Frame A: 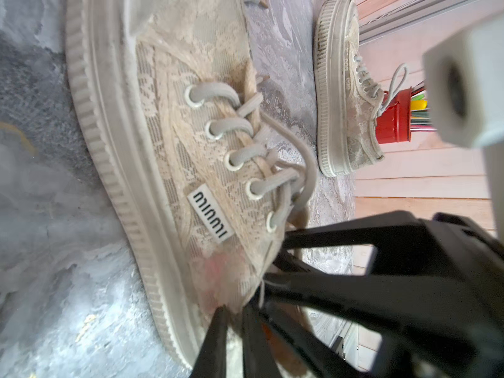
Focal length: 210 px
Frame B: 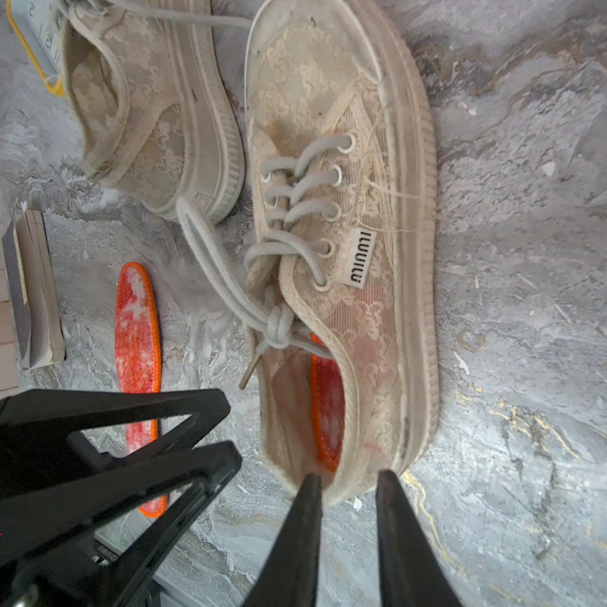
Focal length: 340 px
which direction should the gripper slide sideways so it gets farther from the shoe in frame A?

Left.

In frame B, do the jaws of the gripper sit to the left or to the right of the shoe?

Right.

